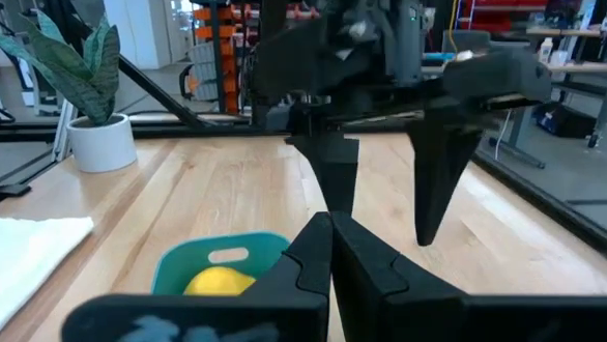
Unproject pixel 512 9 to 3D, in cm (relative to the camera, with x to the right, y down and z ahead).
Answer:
(214.1, -165.6, 347.9)

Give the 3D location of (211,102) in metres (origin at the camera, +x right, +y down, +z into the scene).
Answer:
(-0.761, -0.571, 2.782)

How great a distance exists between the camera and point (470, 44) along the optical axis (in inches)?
90.87

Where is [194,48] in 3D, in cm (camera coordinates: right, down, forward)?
(-87.0, -97.6, 265.6)

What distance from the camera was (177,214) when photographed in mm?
426

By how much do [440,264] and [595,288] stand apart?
133 mm

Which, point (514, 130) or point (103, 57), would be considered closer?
point (103, 57)

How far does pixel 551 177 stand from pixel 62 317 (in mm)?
2687

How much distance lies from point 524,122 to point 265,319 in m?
3.087

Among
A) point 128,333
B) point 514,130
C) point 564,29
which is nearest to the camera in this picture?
point 128,333

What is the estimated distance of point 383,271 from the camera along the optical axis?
2.65 inches

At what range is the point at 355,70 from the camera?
17.7 centimetres

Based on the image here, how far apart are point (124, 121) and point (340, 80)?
1.575 feet

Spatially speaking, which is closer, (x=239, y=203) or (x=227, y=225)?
(x=227, y=225)

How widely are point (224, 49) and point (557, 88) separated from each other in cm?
291.2

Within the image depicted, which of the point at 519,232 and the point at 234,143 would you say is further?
the point at 234,143

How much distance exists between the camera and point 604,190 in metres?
2.097

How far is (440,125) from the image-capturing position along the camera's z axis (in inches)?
6.76

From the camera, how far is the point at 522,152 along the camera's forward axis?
2521 mm

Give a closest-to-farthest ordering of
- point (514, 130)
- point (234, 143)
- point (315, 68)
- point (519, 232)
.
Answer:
point (315, 68)
point (519, 232)
point (234, 143)
point (514, 130)

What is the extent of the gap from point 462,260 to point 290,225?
0.622 ft

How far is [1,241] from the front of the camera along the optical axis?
1.121ft

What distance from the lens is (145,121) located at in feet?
2.291
